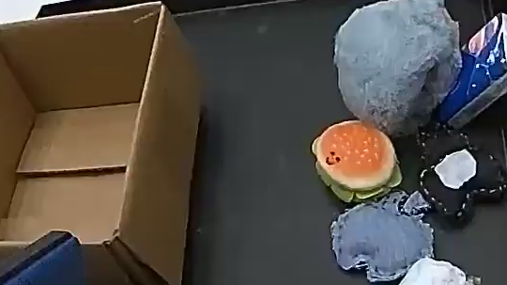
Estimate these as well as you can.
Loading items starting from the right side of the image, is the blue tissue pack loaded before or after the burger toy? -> Before
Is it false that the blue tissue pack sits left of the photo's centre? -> Yes
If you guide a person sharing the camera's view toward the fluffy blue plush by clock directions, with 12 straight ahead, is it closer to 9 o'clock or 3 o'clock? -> 3 o'clock
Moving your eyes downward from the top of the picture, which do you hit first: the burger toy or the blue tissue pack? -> The blue tissue pack
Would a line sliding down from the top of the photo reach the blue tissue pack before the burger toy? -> Yes
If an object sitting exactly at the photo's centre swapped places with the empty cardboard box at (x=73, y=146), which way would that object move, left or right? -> Left
